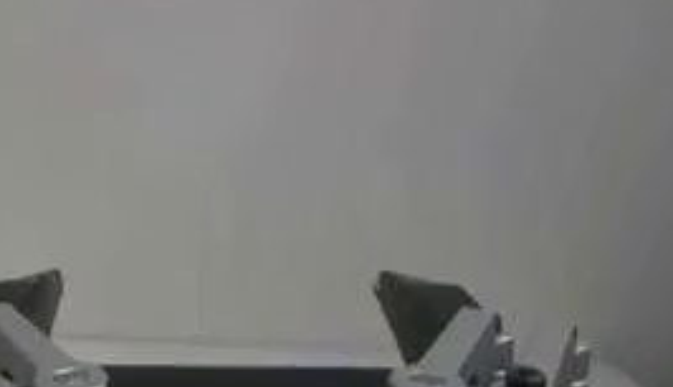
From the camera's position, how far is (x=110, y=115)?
0.58 meters

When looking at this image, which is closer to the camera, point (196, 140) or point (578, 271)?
point (196, 140)

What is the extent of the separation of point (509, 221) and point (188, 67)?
0.26 meters

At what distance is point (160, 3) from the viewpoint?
1.843ft

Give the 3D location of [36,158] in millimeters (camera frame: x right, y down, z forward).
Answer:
(-218, -24, 576)

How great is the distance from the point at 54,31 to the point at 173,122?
0.352ft

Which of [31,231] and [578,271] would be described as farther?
[578,271]

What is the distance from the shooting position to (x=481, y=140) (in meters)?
0.62

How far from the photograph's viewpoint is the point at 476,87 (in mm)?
606

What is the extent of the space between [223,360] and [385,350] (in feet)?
0.40

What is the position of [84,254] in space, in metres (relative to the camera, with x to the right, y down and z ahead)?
(-0.186, 0.045, 0.598)

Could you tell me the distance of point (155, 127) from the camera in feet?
1.91

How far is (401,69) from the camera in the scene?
596mm

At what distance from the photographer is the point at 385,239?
2.054ft

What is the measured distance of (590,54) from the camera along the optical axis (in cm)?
61.1

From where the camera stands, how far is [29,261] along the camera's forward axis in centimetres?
59.4

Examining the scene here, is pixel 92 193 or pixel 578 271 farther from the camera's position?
pixel 578 271

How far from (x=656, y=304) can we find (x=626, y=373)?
56 mm

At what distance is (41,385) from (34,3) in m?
0.47

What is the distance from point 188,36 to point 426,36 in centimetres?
16.7

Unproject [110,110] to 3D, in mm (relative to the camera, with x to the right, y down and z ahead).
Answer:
(-163, -59, 575)
